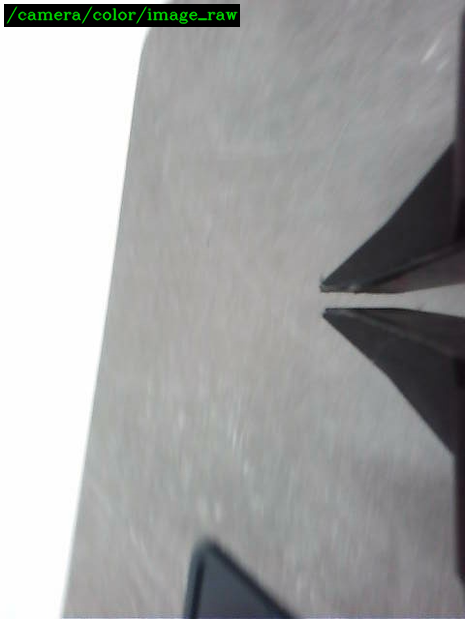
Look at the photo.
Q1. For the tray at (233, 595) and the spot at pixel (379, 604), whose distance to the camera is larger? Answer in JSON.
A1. {"value": "tray at (233, 595)"}

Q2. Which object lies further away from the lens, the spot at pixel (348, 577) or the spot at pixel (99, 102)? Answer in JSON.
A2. {"value": "spot at pixel (99, 102)"}

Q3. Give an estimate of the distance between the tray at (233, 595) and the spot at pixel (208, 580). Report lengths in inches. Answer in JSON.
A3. {"value_in": 1.4}

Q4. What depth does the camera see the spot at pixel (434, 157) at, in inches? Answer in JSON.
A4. {"value_in": 10.0}

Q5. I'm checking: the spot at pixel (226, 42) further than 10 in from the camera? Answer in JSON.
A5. {"value": true}

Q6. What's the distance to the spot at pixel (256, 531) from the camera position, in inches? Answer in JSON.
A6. {"value_in": 13.2}

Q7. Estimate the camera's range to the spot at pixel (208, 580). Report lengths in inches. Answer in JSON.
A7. {"value_in": 14.6}

